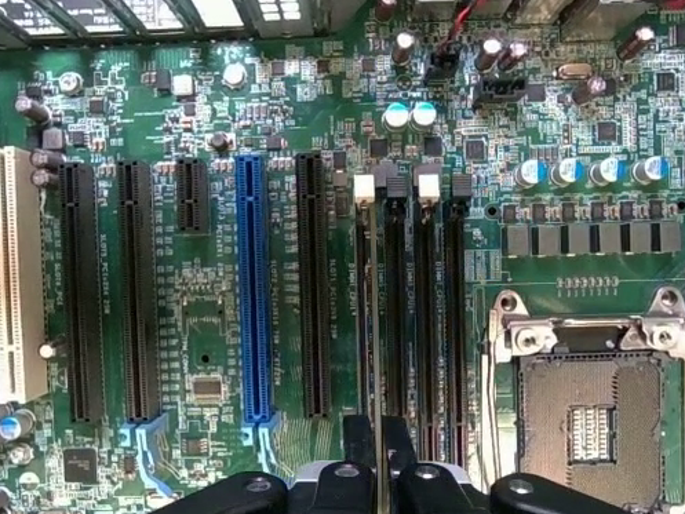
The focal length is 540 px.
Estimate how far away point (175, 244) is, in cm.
19.3
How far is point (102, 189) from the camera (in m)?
0.192
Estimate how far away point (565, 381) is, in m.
0.188
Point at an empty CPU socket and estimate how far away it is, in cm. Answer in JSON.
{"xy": [589, 425], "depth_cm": 18.9}
